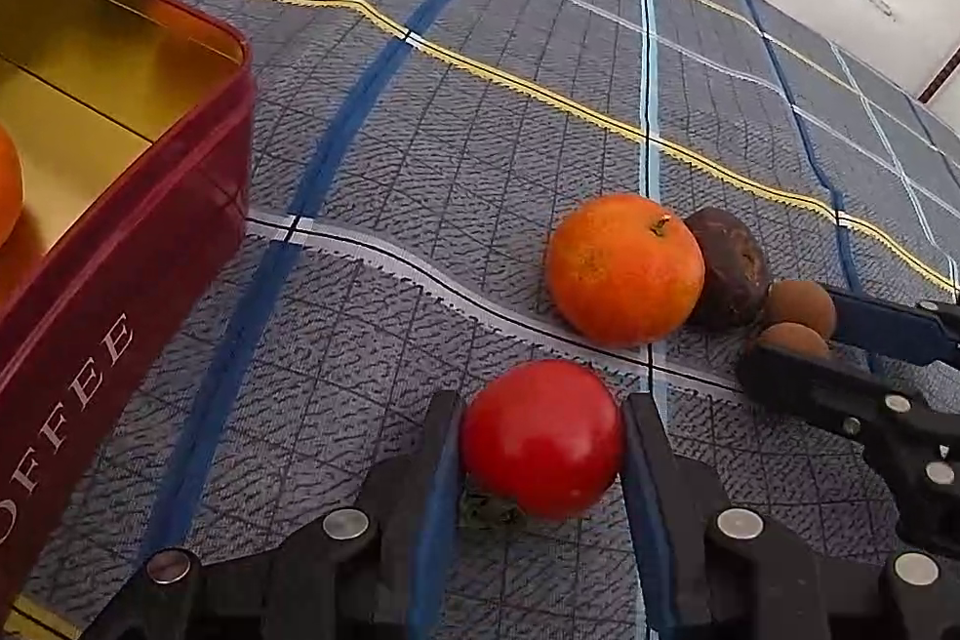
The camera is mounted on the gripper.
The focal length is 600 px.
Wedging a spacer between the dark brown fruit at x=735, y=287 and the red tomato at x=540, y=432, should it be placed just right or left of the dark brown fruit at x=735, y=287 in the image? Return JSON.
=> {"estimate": "left"}
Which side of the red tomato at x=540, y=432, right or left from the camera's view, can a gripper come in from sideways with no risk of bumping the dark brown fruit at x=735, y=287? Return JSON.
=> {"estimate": "left"}
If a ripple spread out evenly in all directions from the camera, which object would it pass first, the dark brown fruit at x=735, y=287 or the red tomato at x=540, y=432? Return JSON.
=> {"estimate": "the red tomato"}
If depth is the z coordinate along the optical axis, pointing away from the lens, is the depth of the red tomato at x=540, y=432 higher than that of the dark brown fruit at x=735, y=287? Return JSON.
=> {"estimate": "no"}
